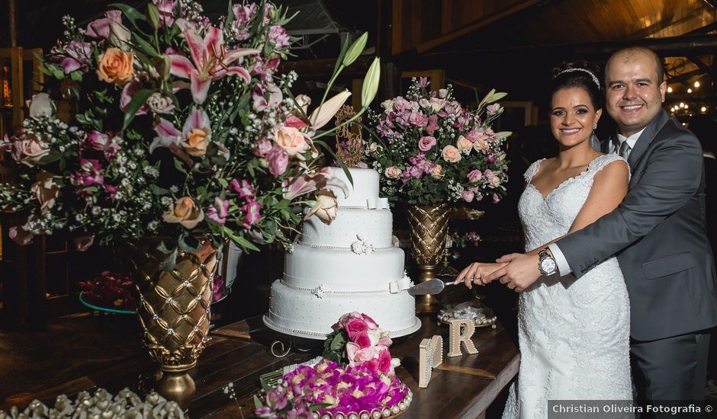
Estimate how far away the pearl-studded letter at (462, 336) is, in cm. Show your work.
Edge pixels: (458, 319), (458, 356)
Real size ≈ 14.1 cm
Size in the image = 356 − 319 = 37 px
Focal length ≈ 580 px
Distance from the camera = focal length × real size / size in the image = 580 × 14.1 / 37 = 221.0 cm
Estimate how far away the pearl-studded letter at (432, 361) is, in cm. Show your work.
Edge pixels: (427, 338), (426, 387)
Real size ≈ 15.4 cm
Size in the image = √((427 − 426)² + (387 − 338)²) = 49 px
Distance from the camera = focal length × real size / size in the image = 580 × 15.4 / 49 = 182.3 cm
